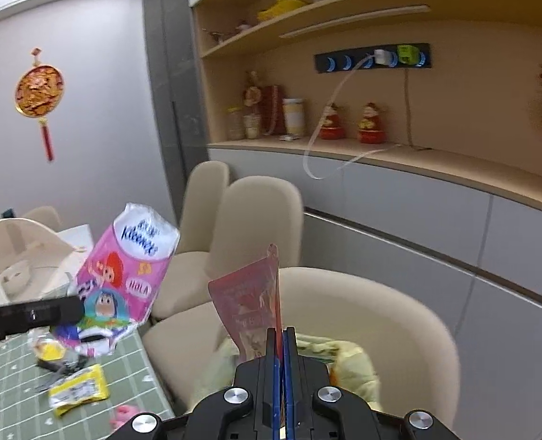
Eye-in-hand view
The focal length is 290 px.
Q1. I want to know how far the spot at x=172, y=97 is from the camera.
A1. roughly 163.0 cm

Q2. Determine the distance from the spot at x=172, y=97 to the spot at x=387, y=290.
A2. roughly 171.6 cm

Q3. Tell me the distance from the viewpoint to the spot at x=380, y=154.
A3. roughly 74.2 cm

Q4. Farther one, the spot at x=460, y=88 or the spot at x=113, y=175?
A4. the spot at x=113, y=175

